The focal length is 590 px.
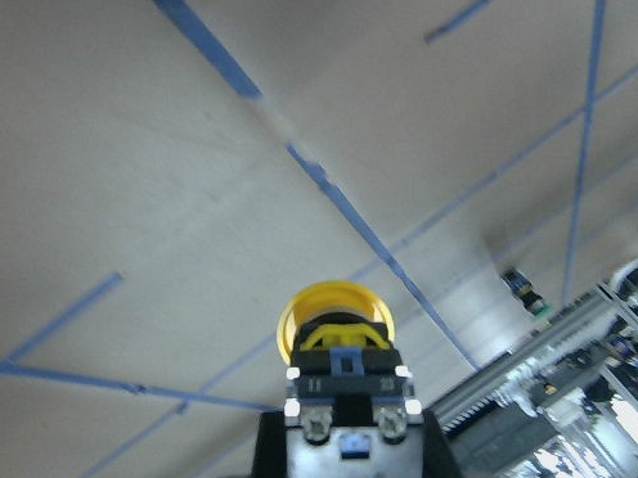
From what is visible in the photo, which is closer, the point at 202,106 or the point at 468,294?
the point at 202,106

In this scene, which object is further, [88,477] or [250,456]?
[250,456]

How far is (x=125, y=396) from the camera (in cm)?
51.5

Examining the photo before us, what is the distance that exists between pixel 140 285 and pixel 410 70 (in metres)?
0.23

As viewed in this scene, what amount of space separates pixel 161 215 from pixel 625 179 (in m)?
0.69

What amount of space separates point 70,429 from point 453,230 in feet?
1.35

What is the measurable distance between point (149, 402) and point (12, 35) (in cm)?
40.4

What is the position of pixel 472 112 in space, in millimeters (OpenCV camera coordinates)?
(117, -97, 456)

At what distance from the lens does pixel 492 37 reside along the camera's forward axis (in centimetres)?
39.3

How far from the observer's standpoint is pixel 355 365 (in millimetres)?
149

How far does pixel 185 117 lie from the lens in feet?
0.99

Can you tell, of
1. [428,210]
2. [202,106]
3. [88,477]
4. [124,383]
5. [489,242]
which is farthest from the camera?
[489,242]

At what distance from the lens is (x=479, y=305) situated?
3.034 ft

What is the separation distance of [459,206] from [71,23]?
426mm

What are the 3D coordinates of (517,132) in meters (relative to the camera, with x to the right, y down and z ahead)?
(0.174, -0.093, 0.526)

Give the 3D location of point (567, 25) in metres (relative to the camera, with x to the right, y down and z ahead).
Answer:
(0.180, -0.155, 0.433)

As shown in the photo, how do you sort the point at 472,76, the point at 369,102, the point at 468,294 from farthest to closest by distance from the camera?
the point at 468,294 > the point at 472,76 > the point at 369,102

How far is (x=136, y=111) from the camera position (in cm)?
28.2

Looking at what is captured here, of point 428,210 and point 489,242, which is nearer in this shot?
point 428,210

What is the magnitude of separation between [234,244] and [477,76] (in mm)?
209

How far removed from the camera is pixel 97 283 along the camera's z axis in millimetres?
369

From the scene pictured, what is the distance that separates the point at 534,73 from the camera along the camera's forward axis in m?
0.46

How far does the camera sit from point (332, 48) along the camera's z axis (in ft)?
1.05
